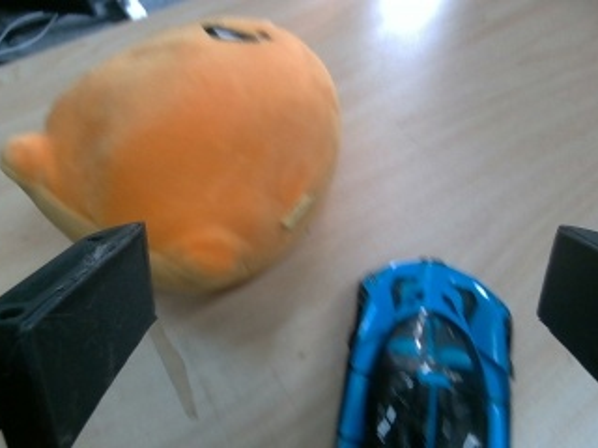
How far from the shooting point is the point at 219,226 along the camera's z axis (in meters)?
0.164

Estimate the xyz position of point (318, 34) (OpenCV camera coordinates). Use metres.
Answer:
(0.017, -0.159, 0.339)

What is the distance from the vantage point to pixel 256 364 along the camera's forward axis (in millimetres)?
191

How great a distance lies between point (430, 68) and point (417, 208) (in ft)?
0.435

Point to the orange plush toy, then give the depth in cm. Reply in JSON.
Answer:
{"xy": [184, 150], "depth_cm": 15.9}

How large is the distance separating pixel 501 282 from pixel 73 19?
1.937m

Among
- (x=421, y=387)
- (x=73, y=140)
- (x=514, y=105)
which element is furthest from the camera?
(x=514, y=105)

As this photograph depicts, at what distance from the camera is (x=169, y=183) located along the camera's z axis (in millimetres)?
159

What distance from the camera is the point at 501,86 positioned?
0.285 metres

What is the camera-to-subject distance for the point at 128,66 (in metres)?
0.174

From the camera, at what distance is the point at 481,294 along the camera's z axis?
6.86 inches

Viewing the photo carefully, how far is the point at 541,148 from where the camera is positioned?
250mm

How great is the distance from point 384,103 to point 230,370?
0.664 feet

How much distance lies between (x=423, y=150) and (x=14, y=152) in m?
0.217

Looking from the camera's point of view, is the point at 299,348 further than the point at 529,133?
No

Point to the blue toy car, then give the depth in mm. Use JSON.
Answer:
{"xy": [427, 359], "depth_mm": 154}

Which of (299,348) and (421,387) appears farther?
(299,348)

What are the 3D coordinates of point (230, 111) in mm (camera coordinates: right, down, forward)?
(-28, -46, 166)

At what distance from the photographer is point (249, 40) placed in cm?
18.7
